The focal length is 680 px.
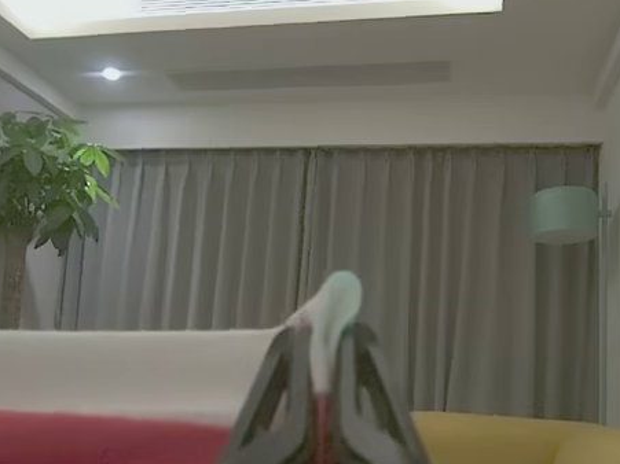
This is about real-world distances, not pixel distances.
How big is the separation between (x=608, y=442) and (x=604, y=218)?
5.694ft

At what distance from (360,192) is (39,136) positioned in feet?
5.375

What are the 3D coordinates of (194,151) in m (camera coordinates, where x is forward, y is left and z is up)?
(3.987, 0.666, 0.458)

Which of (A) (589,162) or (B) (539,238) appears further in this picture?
(A) (589,162)

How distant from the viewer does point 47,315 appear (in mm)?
3739

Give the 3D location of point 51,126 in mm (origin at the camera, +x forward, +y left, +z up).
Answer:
(3340, 1246, 502)

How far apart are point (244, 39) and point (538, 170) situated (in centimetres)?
162.5

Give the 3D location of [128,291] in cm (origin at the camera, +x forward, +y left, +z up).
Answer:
(388.8, 104.0, -34.8)

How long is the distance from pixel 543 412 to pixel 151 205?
242.6 cm

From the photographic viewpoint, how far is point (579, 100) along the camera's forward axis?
3.505 m

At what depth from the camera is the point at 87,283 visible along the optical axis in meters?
3.951

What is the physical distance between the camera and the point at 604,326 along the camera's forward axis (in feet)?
10.597

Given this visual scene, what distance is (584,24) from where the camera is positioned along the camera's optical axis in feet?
9.517

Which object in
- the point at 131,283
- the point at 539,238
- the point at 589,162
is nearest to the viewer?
the point at 539,238

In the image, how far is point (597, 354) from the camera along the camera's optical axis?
3267mm

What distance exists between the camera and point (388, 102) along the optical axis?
3730mm

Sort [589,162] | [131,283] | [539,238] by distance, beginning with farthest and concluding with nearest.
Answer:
[131,283] > [589,162] > [539,238]

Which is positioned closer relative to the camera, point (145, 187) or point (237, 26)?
point (237, 26)

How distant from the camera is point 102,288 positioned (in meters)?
3.925

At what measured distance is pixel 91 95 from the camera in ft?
13.256

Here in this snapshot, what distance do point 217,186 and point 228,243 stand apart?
0.348 m

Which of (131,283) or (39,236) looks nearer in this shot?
(39,236)

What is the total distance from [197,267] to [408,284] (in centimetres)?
119.3
